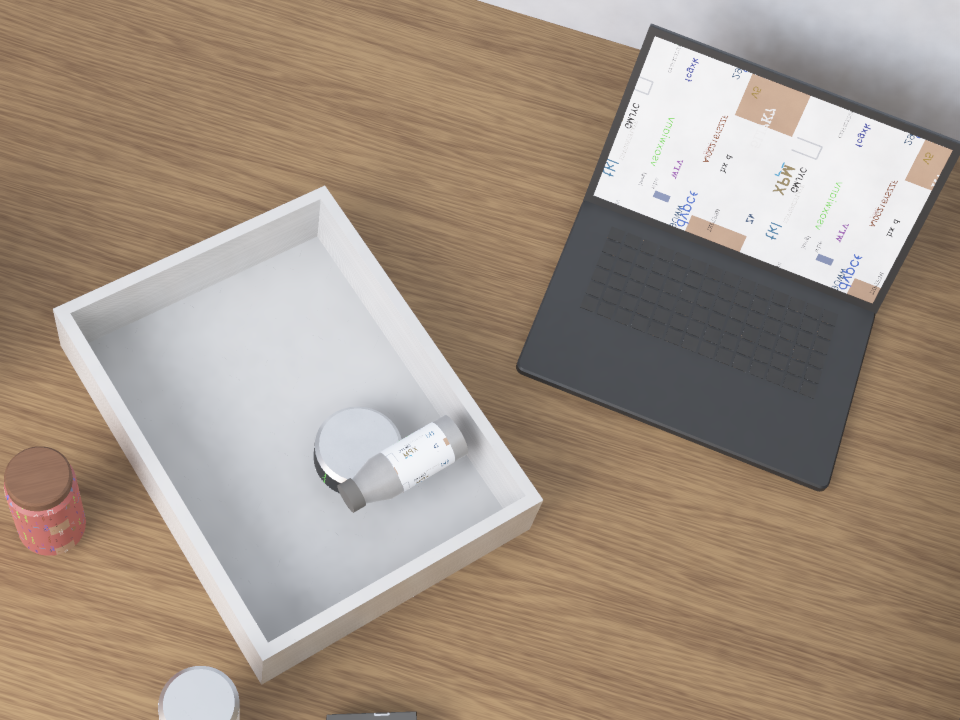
Q: At what distance from the camera does the surface at (842, 123) appear in meters? Round it. Number only.
A: 1.6
Q: Is the distance from the camera to the laptop seen at (735, 256) smaller than the distance from the camera to the jar seen at (44, 500)? Reply YES or NO.
A: NO
Q: How far does the camera sit from the bottle seen at (405, 464) in meters? Round it. Number only.
A: 1.4
